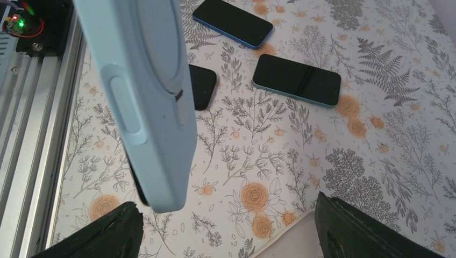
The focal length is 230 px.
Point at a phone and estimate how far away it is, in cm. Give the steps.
Pixel: (309, 83)
Endpoints: (255, 69), (339, 92)
Apparent span = √((339 - 255)² + (92 - 69)²) = 87 px
Real span ≈ 14.6 cm
Distance = focal length × real span / apparent span = 230 × 14.6 / 87 = 38.6 cm
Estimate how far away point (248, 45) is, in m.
0.42
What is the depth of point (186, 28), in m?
0.43
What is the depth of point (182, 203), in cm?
10.0
